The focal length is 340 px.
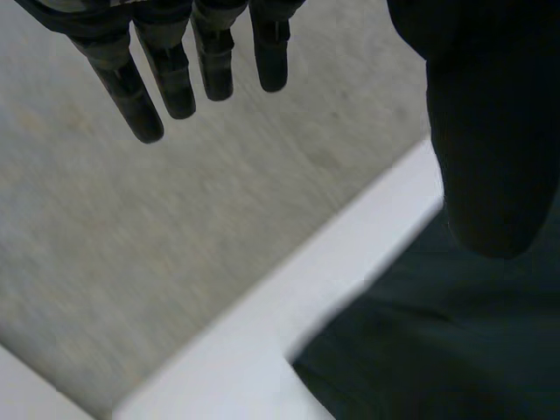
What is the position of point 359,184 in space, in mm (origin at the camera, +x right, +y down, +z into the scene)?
(150, -55, 659)

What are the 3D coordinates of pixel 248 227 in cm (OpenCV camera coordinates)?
(-5.8, 2.5, 61.5)

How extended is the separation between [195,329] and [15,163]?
1.281ft

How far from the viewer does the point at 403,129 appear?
668 millimetres

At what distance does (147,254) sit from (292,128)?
332 millimetres

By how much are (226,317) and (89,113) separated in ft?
1.32

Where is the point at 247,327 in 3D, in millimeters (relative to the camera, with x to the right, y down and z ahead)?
(-53, 183, 545)

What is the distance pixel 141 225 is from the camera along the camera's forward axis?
0.57 m

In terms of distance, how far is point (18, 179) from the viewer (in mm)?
517

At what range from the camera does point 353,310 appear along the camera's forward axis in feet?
1.40

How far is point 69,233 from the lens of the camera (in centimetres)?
54.5

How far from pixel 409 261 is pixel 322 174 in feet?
0.87

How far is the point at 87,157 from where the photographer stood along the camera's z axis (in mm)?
536

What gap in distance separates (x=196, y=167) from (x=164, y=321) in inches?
10.83

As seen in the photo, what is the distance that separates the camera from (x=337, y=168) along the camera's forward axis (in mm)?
643

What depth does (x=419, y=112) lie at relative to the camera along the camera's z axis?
672mm

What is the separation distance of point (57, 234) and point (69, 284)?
0.280 ft

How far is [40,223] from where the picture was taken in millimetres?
533
